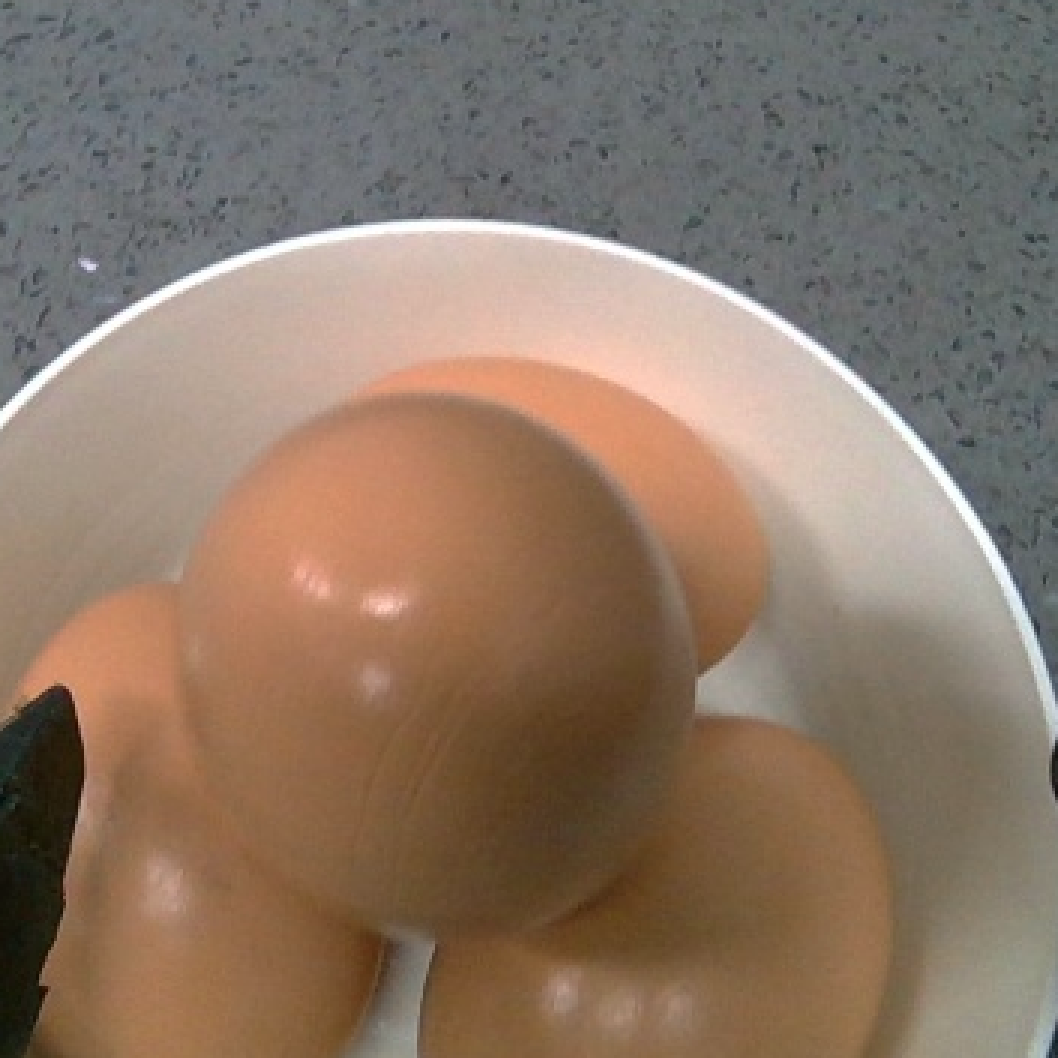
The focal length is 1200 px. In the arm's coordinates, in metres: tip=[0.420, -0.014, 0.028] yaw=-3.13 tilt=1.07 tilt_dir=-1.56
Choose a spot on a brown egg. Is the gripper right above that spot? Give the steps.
Brown egg: pixel (436, 693)
Where the gripper would land: (542, 724)
Gap right in the image ≈ -0.009 m
Gap up in the image ≈ -0.005 m, after correcting for the viewing angle (in raw pixels, the point is above the landing spot)
Image right, in the arm's axes = (cos(yaw), sin(yaw)) = (cos(-3.13), sin(-3.13)) = (-1.000, -0.012)
Image up, in the arm's axes = (-sin(yaw), cos(yaw)) = (0.012, -1.000)
Move = gap right * image right + gap up * image up = -0.009 * (-1.000, -0.012) + (-0.005) * (0.012, -1.000) = (0.009, 0.005) m
Goal = tip + move = (0.420, -0.014) + (0.009, 0.005) = (0.429, -0.009) m
Length of the move = sqrt(0.009^2 + 0.005^2) = 0.010 m
Lined up (within 0.02 m)? 0.010 < 0.02, so yes
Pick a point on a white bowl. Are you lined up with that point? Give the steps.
White bowl: pixel (888, 648)
Where the gripper would land: (542, 724)
Gap right in the image ≈ 0.039 m
Gap up in the image ≈ 0.016 m
Image right, in the arm's axes = (cos(yaw), sin(yaw)) = (cos(-3.13), sin(-3.13)) = (-1.000, -0.012)
Image up, in the arm's axes = (-sin(yaw), cos(yaw)) = (0.012, -1.000)
Move = gap right * image right + gap up * image up = 0.039 * (-1.000, -0.012) + 0.016 * (0.012, -1.000) = (-0.039, -0.016) m
Goal = tip + move = (0.420, -0.014) + (-0.039, -0.016) = (0.381, -0.030) m
Length of the move = sqrt((-0.039)^2 + (-0.016)^2) = 0.042 m
Lined up (within 0.02 m)? 0.042 >= 0.02, so no
